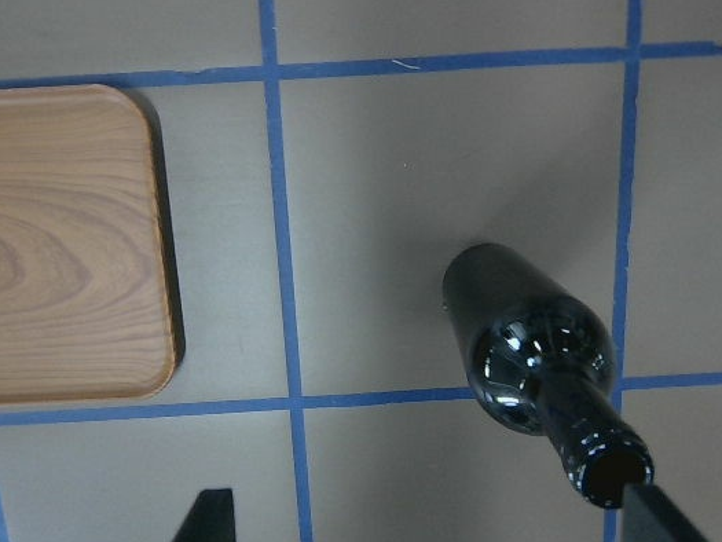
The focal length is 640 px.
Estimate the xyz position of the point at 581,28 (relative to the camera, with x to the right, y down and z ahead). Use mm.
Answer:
(146, -161, 420)

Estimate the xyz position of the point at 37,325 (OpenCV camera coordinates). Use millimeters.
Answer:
(-236, 40, 471)

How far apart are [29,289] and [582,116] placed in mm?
409

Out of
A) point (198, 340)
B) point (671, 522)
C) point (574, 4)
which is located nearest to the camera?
point (671, 522)

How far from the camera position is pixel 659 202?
1.460ft

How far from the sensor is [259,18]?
42.2cm

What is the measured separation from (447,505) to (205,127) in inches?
13.33

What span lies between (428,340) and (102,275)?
240 mm

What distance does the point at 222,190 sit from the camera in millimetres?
448

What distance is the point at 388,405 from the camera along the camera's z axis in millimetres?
483

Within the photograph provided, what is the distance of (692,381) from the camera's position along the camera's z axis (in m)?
0.475

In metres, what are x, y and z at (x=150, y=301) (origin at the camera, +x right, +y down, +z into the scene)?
(-0.152, 0.022, 0.465)

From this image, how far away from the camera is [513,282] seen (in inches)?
13.60

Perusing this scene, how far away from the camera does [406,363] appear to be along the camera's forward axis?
1.559ft

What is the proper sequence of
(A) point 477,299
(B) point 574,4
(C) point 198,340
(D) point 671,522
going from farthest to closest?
(C) point 198,340, (B) point 574,4, (A) point 477,299, (D) point 671,522

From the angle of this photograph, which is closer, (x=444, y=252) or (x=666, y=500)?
(x=666, y=500)

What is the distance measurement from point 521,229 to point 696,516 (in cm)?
27.7

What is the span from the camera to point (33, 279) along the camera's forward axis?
463 millimetres

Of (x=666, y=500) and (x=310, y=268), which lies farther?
(x=310, y=268)

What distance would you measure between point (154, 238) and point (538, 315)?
0.281 metres

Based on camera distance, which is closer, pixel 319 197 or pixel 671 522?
pixel 671 522

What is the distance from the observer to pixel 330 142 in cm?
43.9

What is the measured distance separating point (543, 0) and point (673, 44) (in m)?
0.092
